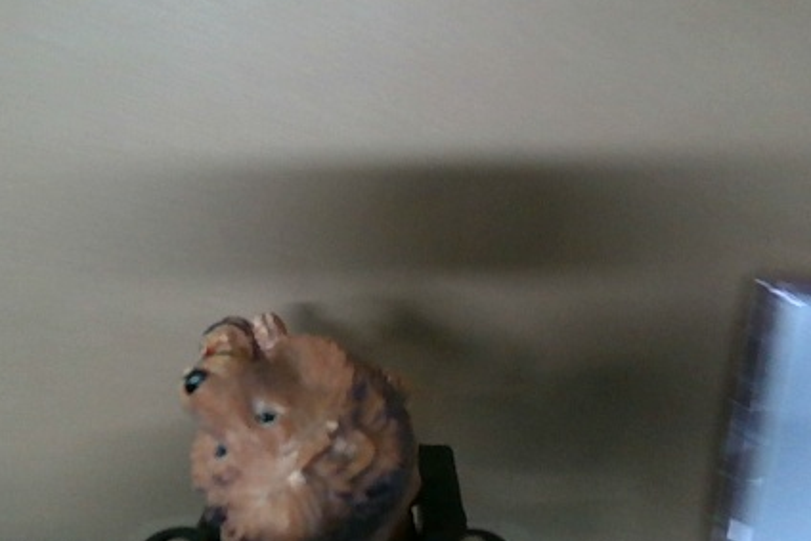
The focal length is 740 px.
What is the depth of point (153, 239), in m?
0.19
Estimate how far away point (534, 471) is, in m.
0.20
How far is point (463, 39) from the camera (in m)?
0.18
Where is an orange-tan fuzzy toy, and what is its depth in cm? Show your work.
Position in the image: (303, 450)
Endpoints: (203, 494), (417, 481)
Apparent size = √((417 − 203)² + (494 − 481)²) = 214 px
Real size ≈ 3.5 cm
Distance = focal length × real size / apparent size = 740 × 3.5 / 214 = 12.1 cm
